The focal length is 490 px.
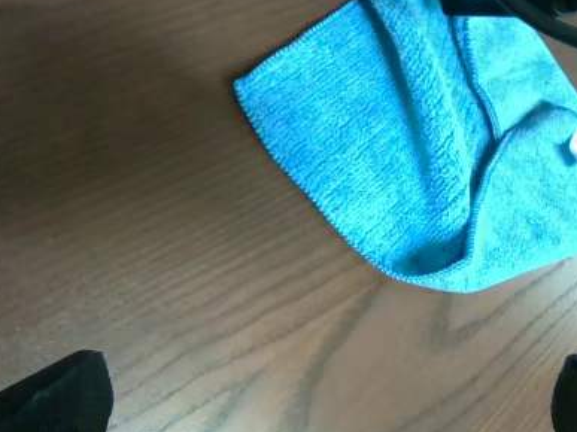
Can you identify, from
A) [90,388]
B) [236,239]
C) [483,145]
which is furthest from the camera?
[483,145]

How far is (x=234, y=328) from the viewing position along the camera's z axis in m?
0.218

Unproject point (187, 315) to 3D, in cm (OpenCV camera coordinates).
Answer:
(-4.3, 4.2, 21.1)

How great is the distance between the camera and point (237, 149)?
0.229m

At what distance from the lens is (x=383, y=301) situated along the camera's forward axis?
0.819 ft

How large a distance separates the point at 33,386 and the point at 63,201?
13.2 cm

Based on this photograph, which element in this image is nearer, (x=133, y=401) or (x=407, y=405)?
(x=133, y=401)

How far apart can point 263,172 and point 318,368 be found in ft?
0.319

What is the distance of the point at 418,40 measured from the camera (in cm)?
24.5

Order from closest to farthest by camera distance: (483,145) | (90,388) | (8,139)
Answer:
(90,388), (8,139), (483,145)

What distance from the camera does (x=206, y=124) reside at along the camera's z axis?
0.738 feet

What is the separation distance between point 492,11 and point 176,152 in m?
0.171

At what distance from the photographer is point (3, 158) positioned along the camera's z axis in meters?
0.192

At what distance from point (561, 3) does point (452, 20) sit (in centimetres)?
8.1

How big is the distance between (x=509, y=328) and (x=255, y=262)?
0.164 meters

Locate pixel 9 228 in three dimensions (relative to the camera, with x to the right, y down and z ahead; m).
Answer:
(-0.104, 0.005, 0.190)

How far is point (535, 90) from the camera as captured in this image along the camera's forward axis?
30.3 centimetres

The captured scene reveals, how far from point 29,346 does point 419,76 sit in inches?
8.31

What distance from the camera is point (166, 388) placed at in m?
0.204

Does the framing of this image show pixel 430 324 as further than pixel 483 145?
No

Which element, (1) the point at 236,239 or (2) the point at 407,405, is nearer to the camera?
(1) the point at 236,239

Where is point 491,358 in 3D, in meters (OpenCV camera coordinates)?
(0.117, 0.082, 0.272)

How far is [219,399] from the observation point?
212mm
